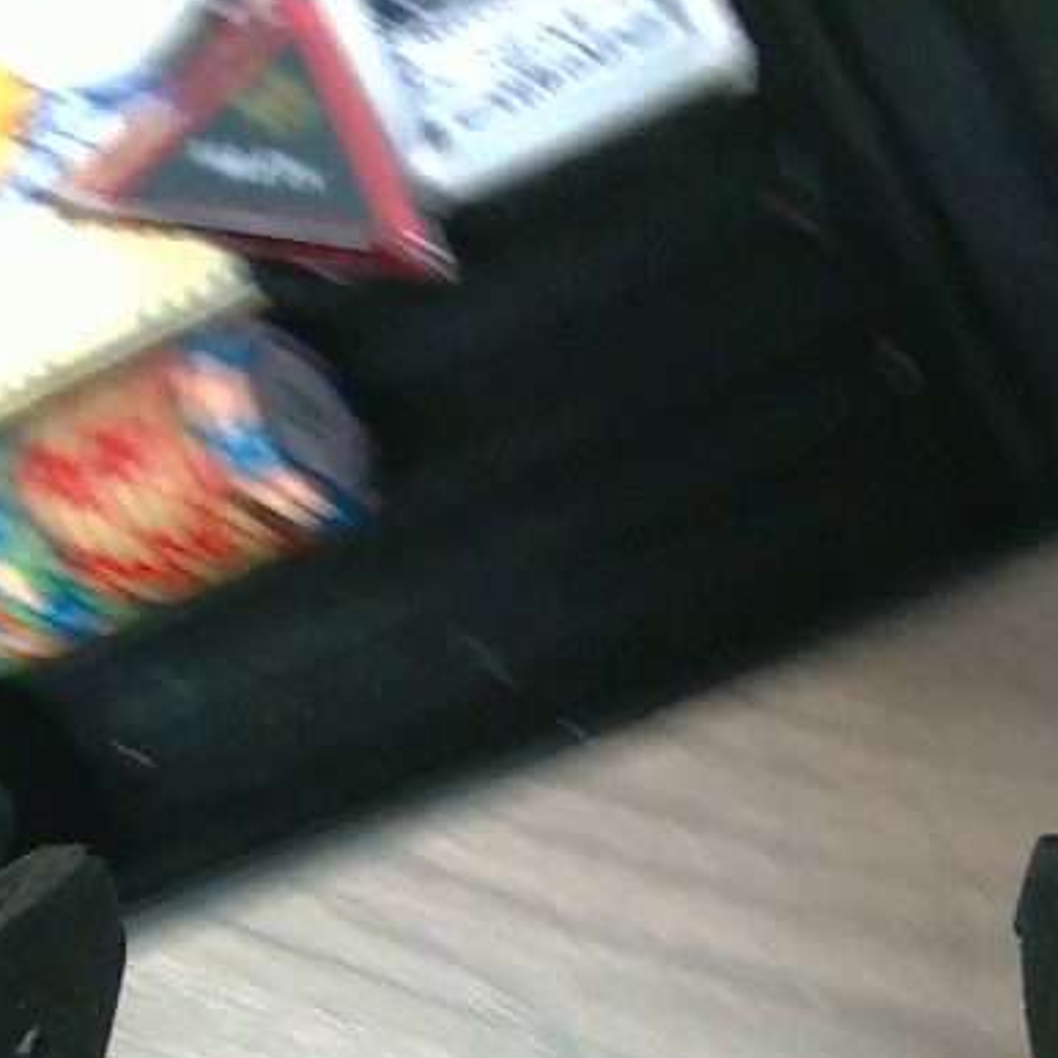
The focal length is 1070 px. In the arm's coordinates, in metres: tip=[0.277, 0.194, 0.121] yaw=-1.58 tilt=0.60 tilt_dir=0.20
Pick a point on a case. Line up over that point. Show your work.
Case: pixel (585, 500)
Spot straight below the gripper: (645, 792)
Error right in the image ≈ -0.011 m
Error up in the image ≈ 0.055 m
Image right, in the arm's axes = (cos(yaw), sin(yaw)) = (cos(-1.58), sin(-1.58)) = (-0.009, -1.000)
Image up, in the arm's axes = (-sin(yaw), cos(yaw)) = (1.000, -0.009)
Move = error right × image right + error up × image up = -0.011 × (-0.009, -1.000) + 0.055 × (1.000, -0.009) = (0.055, 0.011) m
New position = tip + move = (0.277, 0.194) + (0.055, 0.011) = (0.332, 0.205) m
Length of the move = √(0.055² + 0.011²) = 0.056 m
Lined up already (within 0.02 m)? 0.056 ≥ 0.02, so no
